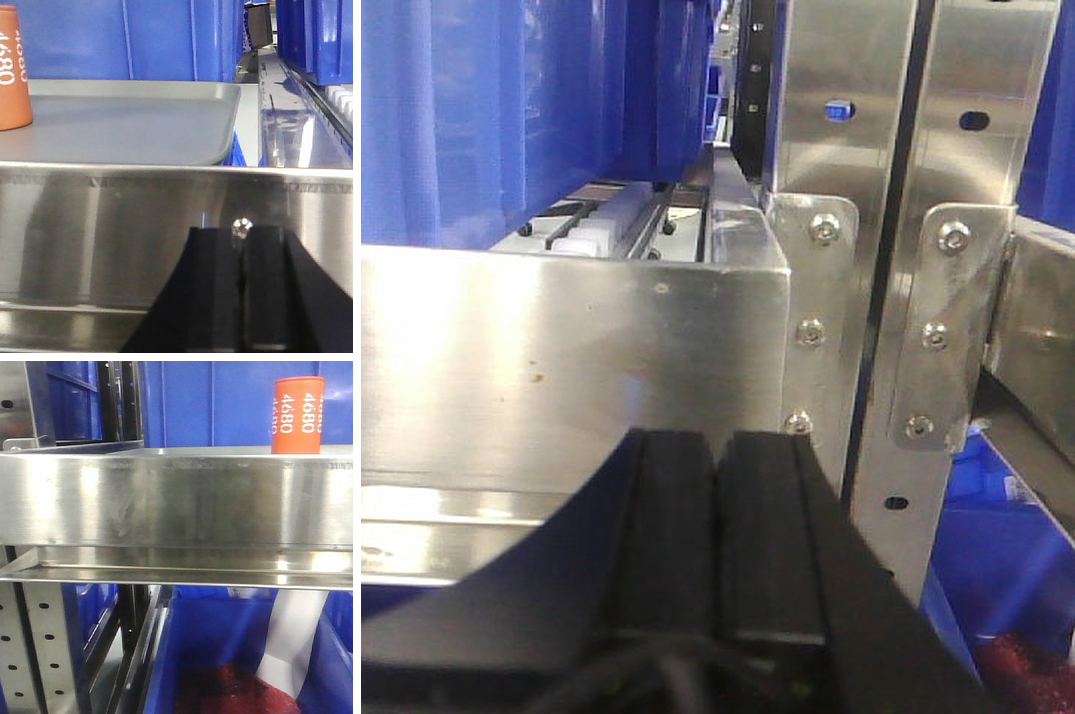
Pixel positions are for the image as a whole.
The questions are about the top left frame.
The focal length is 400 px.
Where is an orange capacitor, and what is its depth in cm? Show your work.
Position in the image: (0, 67)
Endpoints: (4, 5), (4, 130)
Apparent span = 130 - 5 = 125 px
Physical span: about 8.4 cm
Distance = focal length * physical span / apparent span = 400 * 8.4 / 125 = 26.9 cm
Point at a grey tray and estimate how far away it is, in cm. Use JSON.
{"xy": [138, 125], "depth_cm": 31.6}
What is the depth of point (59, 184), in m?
0.140
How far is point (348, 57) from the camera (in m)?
0.533
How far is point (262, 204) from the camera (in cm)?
13.3
